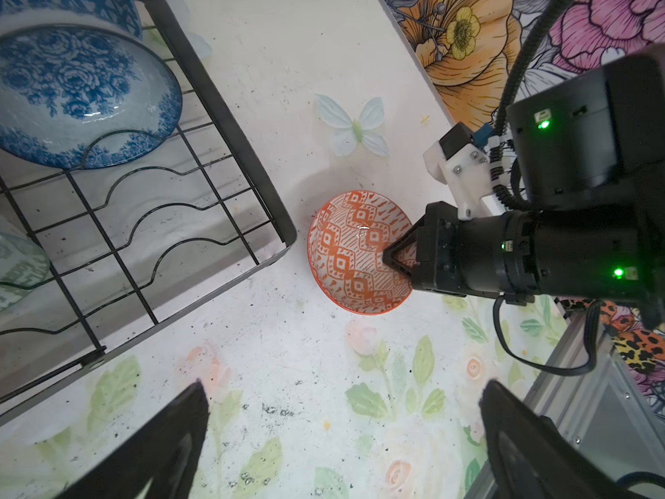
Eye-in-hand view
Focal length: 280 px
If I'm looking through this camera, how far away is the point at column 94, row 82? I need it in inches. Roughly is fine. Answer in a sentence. The distance between the lens and the point at column 94, row 82 is 9 in.
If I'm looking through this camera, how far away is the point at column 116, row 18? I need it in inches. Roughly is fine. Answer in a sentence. The distance between the lens and the point at column 116, row 18 is 9 in.
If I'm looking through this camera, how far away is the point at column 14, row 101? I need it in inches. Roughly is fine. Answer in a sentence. The distance between the lens and the point at column 14, row 101 is 8 in.
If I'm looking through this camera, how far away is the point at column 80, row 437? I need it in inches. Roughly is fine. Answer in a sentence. The distance between the lens and the point at column 80, row 437 is 9 in.
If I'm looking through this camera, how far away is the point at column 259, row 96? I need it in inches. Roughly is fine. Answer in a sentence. The distance between the lens and the point at column 259, row 96 is 13 in.
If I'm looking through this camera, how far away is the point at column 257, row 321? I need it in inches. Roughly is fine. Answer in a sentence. The distance between the lens and the point at column 257, row 321 is 11 in.
